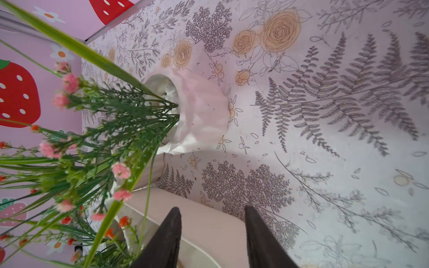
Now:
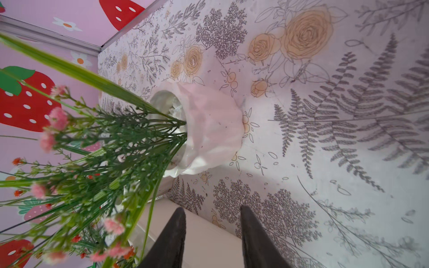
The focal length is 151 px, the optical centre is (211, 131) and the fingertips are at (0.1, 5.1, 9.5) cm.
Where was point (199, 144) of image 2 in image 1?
[191, 121]
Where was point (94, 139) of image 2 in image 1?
[100, 105]
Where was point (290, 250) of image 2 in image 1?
[269, 217]
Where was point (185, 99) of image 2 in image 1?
[178, 80]
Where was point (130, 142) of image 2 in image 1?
[128, 117]
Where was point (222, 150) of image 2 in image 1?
[211, 131]
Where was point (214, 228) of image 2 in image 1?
[203, 208]
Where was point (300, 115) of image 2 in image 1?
[276, 99]
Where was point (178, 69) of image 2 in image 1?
[168, 62]
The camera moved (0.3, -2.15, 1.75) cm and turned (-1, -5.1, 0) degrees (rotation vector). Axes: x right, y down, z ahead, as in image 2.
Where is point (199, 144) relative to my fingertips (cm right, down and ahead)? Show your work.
Same point in image 1: (191, 121)
Lens distortion: small, but non-square pixels can throw off triangulation
Estimated depth: about 12.6 cm
Right of the camera = (x - centre x) * depth / focal length = (199 - 211) * 12.6 / 151 = -1.0 cm
Down from the camera = (y - centre y) * depth / focal length = (144 - 131) * 12.6 / 151 = 1.1 cm
Offset = (right, down, depth) - fingertips = (-1.0, 1.1, 12.6) - (0.1, 5.1, 9.5) = (-1.1, -4.0, 3.1) cm
Is that point where the fingertips would close? no
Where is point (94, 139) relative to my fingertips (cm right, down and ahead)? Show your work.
Same point in image 1: (100, 105)
Lens distortion: small
Corrected for the turn = (100, 105) rotated by (1, 5.1, 0) degrees = (119, 104)
Disparity in y = 104 - 139 = -35 px
Pixels from centre = 104 - 131 = -27 px
Depth = (focal length * move down - pixels from centre * move ahead) / disparity = (151 * (-2.15) - (-27) * 1.75) / (-35) = (-324.65 - (-47.25)) / (-35) = -277.4 / (-35) = 7.9 cm
Right of the camera = (x - centre x) * depth / focal length = (94 - 211) * 7.9 / 151 = -6.1 cm
Down from the camera = (y - centre y) * depth / focal length = (139 - 131) * 7.9 / 151 = 0.4 cm
Offset = (right, down, depth) - fingertips = (-6.1, 0.4, 7.9) - (0.1, 5.1, 9.5) = (-6.2, -4.7, -1.6) cm
Is that point where the fingertips would close? no
